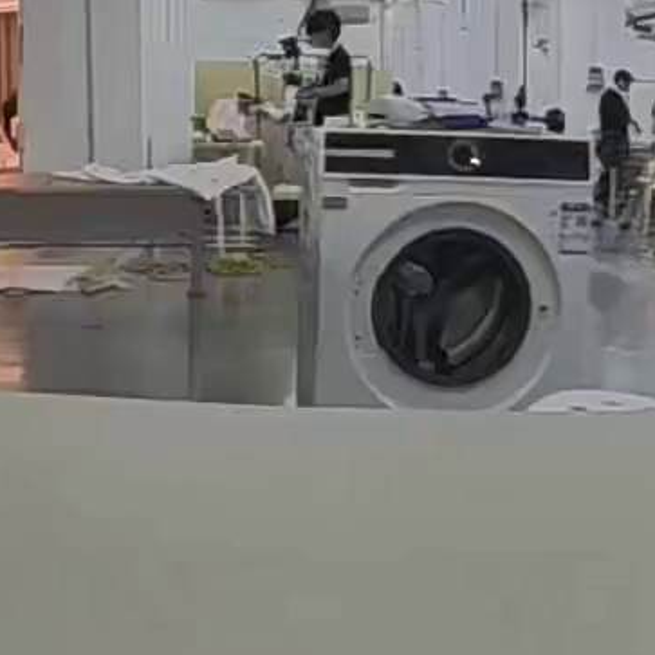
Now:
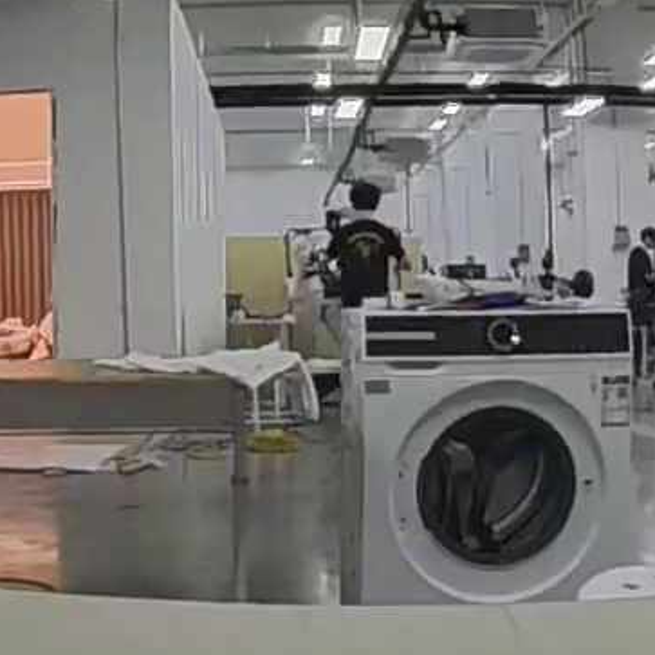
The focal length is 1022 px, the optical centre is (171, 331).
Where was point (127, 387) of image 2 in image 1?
[84, 196]
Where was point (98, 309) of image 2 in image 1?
[63, 129]
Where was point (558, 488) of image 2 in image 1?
[514, 314]
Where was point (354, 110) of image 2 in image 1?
out of view
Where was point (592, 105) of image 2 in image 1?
out of view
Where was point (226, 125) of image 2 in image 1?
out of view
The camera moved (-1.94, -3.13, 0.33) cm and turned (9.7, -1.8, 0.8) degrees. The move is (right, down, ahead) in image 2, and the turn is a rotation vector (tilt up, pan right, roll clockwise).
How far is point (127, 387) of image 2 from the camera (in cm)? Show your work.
In image 1: (84, 196)
Lens distortion: small
Corrected for the turn = (84, 196) rotated by (-9.7, 1.8, -0.8) degrees = (116, 371)
Parallax in y = 371 - 387 = -16 px
Pixels from centre = 371 - 331 = 40 px
Depth = (focal length * move down - pixels from centre * move ahead) / parallax = (1022 * (-3.13) - 40 * 0.33) / (-16) = (-3198.86 - 13.2) / (-16) = -3212.06 / (-16) = 200.8 cm
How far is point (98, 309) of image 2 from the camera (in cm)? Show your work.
In image 1: (63, 129)
Lens distortion: small
Corrected for the turn = (63, 129) rotated by (-9.7, 1.8, -0.8) degrees = (96, 306)
Parallax in y = 306 - 309 = -3 px, too small to triangulate
Depth by eye: about 717.2 cm
